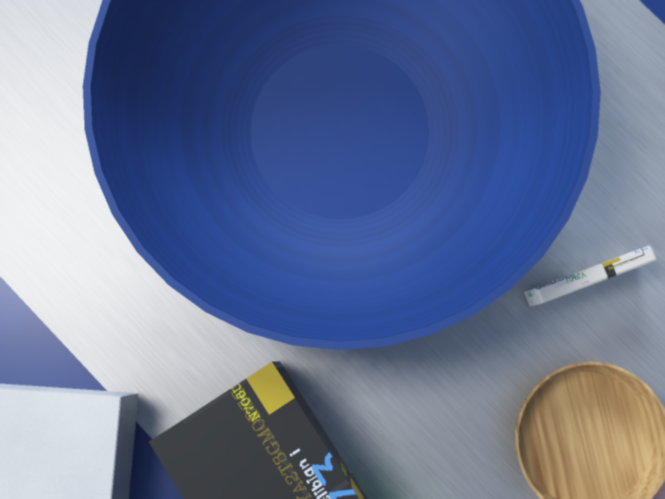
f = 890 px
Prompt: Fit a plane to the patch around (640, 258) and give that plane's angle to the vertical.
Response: ~89°

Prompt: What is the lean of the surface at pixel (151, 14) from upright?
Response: ~25°

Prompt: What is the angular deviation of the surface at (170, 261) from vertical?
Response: ~16°

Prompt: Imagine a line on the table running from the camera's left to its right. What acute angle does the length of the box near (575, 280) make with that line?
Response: ~20°

